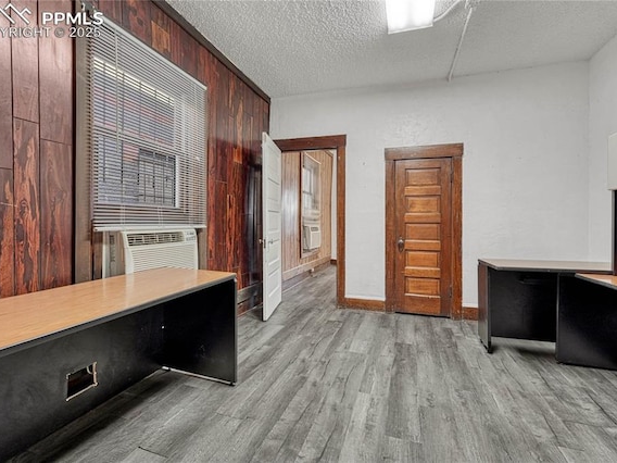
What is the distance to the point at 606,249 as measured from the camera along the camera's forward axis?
9.98ft

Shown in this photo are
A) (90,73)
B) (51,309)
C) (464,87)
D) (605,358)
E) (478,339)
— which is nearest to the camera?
(51,309)

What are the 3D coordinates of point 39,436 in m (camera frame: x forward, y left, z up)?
(1.61, 1.40, -1.06)

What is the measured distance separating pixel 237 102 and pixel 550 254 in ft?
13.3

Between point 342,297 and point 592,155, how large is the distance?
3274 mm

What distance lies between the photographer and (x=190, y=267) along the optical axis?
277 cm

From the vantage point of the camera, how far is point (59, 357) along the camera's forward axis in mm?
1690

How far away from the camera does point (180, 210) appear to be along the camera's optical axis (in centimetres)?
272

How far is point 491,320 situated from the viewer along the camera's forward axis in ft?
9.26

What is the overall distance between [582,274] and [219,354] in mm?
2750

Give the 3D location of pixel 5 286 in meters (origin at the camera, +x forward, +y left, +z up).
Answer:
(1.61, 1.57, -0.28)

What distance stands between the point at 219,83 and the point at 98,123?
163 centimetres

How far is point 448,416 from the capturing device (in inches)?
70.6

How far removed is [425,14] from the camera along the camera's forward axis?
2525 millimetres

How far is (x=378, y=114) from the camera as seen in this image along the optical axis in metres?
4.00

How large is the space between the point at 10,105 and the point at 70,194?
514 mm

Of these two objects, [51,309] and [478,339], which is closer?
[51,309]

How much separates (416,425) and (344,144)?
10.9ft

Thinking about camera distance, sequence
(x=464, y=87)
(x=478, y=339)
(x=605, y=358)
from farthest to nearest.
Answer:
(x=464, y=87), (x=478, y=339), (x=605, y=358)

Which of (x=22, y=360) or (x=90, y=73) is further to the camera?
(x=90, y=73)

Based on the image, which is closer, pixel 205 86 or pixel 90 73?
pixel 90 73

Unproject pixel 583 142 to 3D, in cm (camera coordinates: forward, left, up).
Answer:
(333, -308, 99)

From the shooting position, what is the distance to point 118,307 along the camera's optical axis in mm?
1391
